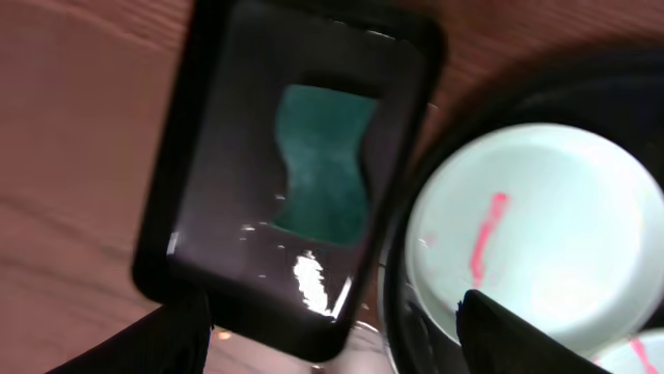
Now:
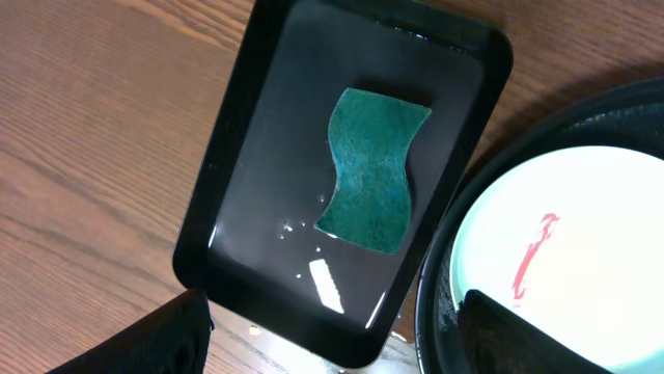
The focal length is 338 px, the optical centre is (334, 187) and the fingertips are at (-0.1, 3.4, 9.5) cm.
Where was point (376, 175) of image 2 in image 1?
[329, 170]
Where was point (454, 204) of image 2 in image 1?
[406, 193]
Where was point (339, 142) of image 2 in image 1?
[289, 140]
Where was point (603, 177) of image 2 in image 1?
[546, 153]
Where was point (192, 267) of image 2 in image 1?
[155, 276]
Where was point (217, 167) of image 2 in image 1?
[170, 175]
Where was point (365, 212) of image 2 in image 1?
[321, 207]
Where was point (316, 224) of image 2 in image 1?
[275, 224]
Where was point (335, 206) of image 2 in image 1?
[291, 204]
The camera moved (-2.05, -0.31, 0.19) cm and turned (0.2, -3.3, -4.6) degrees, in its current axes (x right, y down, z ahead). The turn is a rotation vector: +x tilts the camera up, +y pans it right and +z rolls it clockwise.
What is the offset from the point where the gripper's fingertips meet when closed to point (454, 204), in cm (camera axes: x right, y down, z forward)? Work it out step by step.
In image 1: (406, 193)
Lens distortion: small
Without the rotation = (406, 193) rotated by (-0.2, 3.3, 4.6) degrees = (426, 201)
Disparity in x = 426 - 454 = -28 px
Pixels from centre = 426 - 334 = 92 px
Depth = (focal length × move right - pixels from centre × move ahead) / disparity = (338 × (-2.05) - 92 × 0.19) / (-28) = (-692.9 - 17.48) / (-28) = -710.38 / (-28) = 25.4 cm
Right of the camera = (x - centre x) × depth / focal length = (454 - 334) × 25.4 / 338 = 9.0 cm
Down from the camera = (y - centre y) × depth / focal length = (204 - 187) × 25.4 / 338 = 1.3 cm
From the fingertips = (right, down, depth) - fingertips = (9.0, 1.3, 25.4) - (-0.1, 3.4, 9.5) = (9.1, -2.1, 15.9) cm
Between the fingers? no
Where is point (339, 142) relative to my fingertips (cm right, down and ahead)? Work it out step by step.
In image 1: (289, 140)
Lens distortion: small
Without the rotation = (289, 140) rotated by (-0.2, 3.3, 4.6) degrees = (313, 139)
Disparity in x = 313 - 339 = -26 px
Pixels from centre = 313 - 334 = -21 px
Depth = (focal length × move right - pixels from centre × move ahead) / disparity = (338 × (-2.05) - (-21) × 0.19) / (-26) = (-692.9 - (-3.99)) / (-26) = -688.91 / (-26) = 26.5 cm
Right of the camera = (x - centre x) × depth / focal length = (339 - 334) × 26.5 / 338 = 0.4 cm
Down from the camera = (y - centre y) × depth / focal length = (142 - 187) × 26.5 / 338 = -3.5 cm
From the fingertips = (right, down, depth) - fingertips = (0.4, -3.5, 26.5) - (-0.1, 3.4, 9.5) = (0.5, -6.9, 17.0) cm
Between the fingers? no
